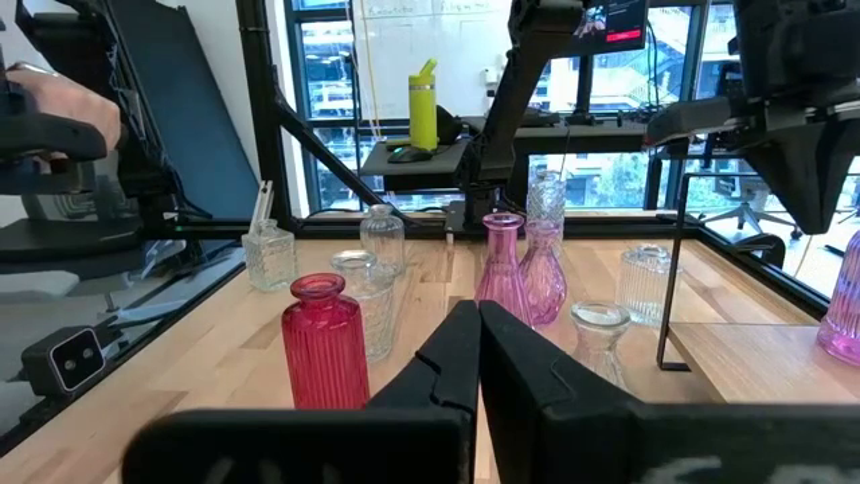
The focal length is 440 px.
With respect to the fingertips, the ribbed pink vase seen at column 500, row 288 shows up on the right side of the frame.
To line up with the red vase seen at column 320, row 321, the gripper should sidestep left.
